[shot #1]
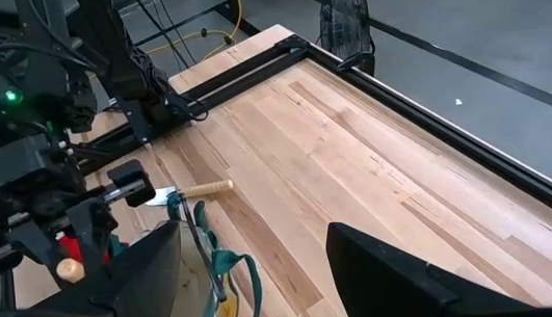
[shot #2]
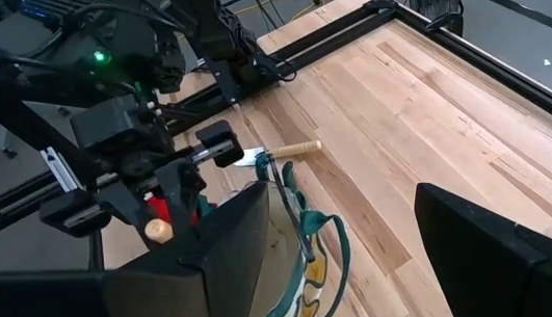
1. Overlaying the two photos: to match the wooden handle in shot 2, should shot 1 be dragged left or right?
Right.
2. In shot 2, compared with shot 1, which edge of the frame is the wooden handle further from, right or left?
Left.
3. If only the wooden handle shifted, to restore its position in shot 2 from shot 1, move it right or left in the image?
Right.
